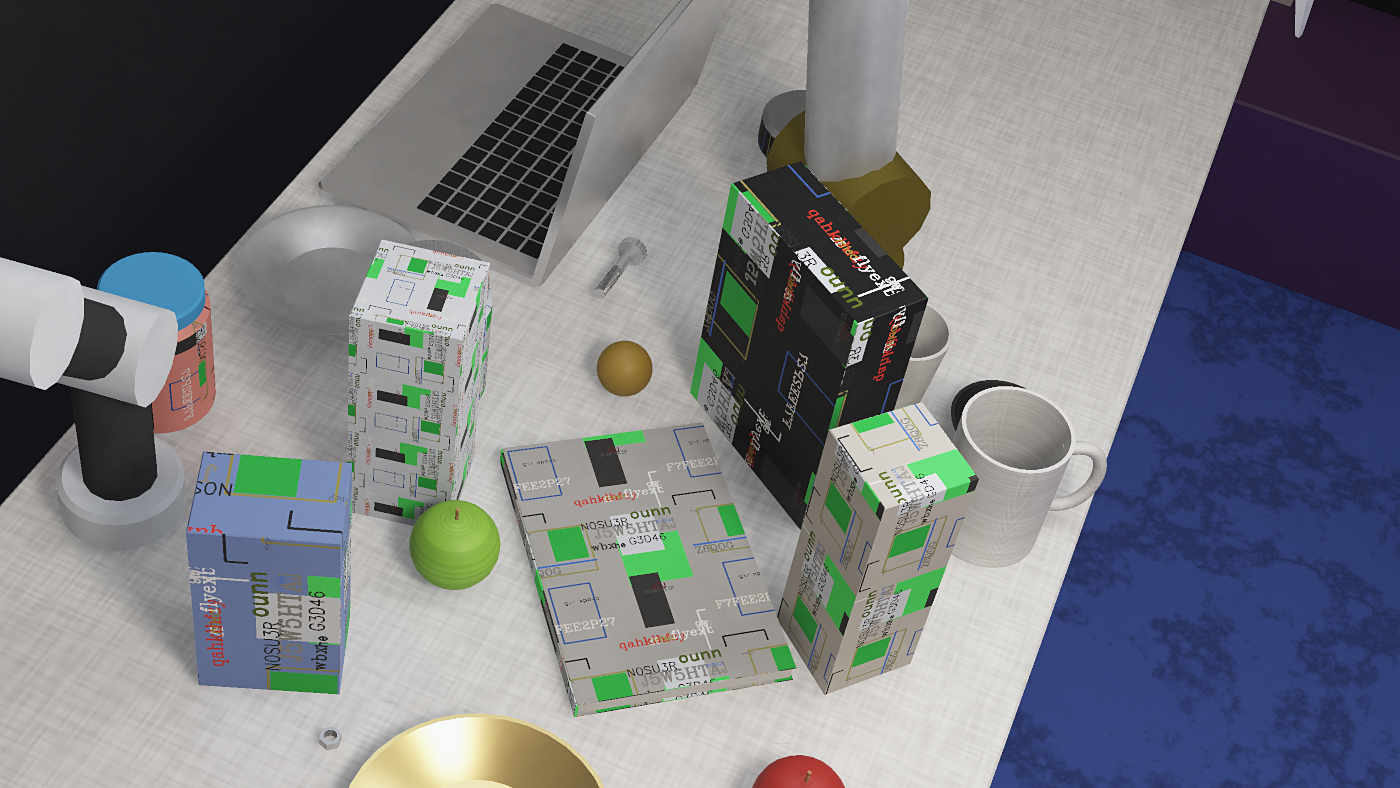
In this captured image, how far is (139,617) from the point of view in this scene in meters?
1.318

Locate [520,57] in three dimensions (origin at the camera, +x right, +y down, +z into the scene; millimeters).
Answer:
(-161, -301, 1761)

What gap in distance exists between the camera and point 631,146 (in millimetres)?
1631

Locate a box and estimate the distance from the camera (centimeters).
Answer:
[270,571], 120.1 centimeters

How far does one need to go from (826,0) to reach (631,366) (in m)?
0.309

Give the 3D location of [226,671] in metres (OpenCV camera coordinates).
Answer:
(-0.307, 0.180, 1.277)

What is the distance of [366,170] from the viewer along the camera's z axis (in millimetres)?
1632

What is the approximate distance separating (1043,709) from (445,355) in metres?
1.462

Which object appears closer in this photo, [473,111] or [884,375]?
[884,375]

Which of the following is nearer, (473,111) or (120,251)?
(473,111)

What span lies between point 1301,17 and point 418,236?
0.748 meters

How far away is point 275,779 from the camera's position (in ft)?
4.100

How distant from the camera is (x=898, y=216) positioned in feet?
5.067

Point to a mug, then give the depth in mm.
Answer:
(1010, 492), 1386 mm

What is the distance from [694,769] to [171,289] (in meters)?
0.489

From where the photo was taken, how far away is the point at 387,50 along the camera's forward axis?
2.393 metres

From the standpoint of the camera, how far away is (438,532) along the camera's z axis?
133.3 cm

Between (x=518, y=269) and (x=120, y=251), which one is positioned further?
(x=120, y=251)

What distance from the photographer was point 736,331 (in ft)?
4.699
